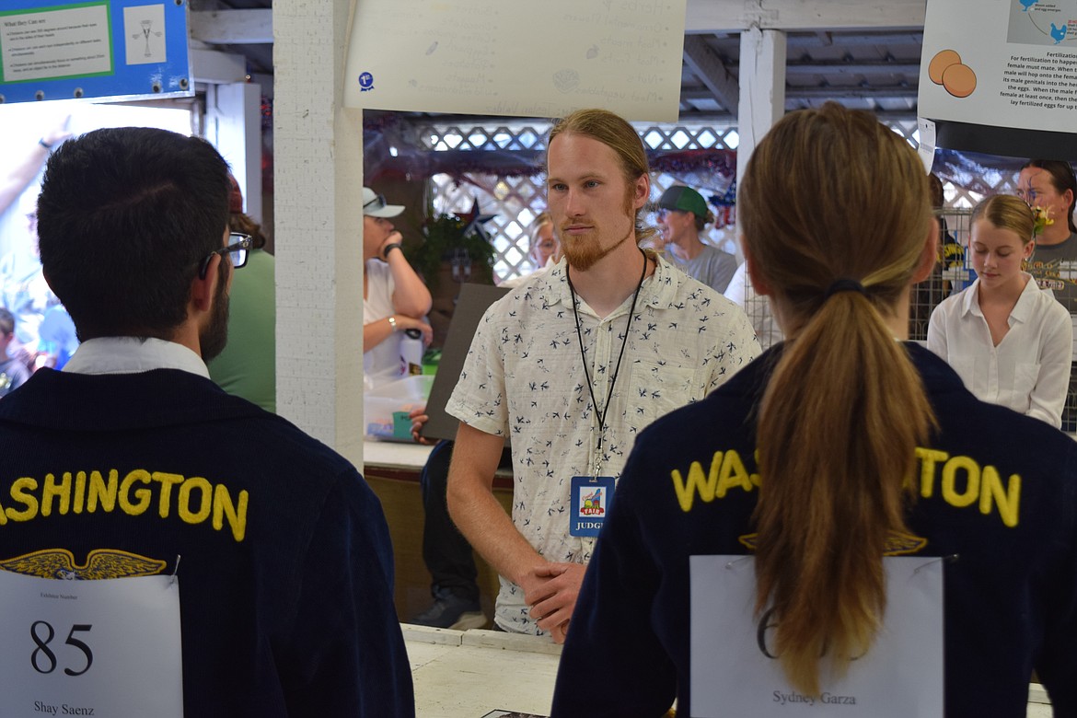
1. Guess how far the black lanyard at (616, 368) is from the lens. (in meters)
Around 2.499 m
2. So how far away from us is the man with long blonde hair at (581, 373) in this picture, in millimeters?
Around 2504 mm
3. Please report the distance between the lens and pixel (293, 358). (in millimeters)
Around 2674 mm
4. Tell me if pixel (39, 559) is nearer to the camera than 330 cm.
Yes
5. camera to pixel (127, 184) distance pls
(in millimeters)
Around 1721 mm
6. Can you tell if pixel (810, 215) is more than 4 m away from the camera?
No
